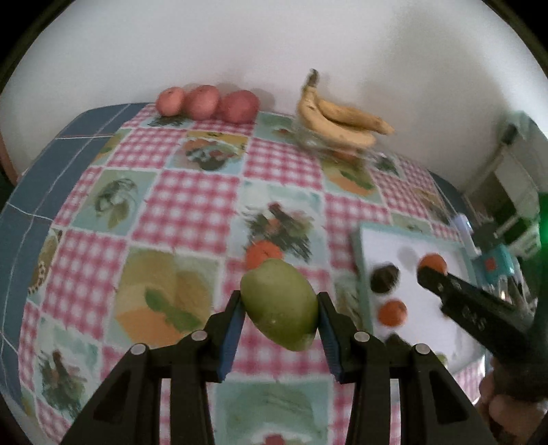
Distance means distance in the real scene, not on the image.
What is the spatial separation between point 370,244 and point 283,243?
0.13 metres

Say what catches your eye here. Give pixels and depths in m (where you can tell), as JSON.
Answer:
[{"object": "glass bowl", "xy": [328, 145]}, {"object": "table", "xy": [31, 185]}, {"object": "green pear", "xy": [278, 310], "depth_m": 0.097}]

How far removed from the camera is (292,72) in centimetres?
35.8

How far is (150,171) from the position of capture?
0.27 m

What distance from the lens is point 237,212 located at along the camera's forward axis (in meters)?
0.27

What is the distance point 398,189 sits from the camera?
0.38 m

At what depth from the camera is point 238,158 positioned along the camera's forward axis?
1.032ft

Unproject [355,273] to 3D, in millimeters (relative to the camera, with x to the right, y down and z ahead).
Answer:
(100, 43, 257)

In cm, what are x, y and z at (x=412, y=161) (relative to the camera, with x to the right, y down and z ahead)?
(39.7, -23.2, 49.4)

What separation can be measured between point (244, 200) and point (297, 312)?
20.7 cm

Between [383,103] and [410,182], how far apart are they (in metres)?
0.21

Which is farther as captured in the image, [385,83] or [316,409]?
[385,83]

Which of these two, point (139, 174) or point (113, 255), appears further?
point (139, 174)

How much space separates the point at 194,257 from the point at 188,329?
0.08 m

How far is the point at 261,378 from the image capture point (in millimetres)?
172

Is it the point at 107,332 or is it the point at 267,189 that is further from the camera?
the point at 267,189

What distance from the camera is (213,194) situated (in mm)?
271

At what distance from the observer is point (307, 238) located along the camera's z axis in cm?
26.8
